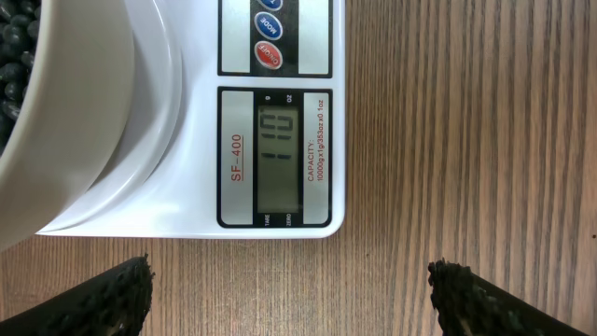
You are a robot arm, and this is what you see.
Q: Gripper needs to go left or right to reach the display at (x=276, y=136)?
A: That's left.
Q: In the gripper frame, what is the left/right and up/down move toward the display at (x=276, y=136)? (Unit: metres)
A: Move 0.011 m left and 0.021 m up.
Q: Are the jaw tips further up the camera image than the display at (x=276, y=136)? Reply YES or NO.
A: NO.
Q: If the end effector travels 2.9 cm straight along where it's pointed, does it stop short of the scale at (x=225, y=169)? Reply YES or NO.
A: YES.
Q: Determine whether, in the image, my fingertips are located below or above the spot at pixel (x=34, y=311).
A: The fingertips appear above the spot at pixel (x=34, y=311) in the image.
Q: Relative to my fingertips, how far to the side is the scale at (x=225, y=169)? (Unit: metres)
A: It comes to 0.035 m left.
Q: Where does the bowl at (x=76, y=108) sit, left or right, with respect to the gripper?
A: That's left.
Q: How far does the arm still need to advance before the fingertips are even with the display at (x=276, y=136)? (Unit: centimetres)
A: About 6.8 cm.
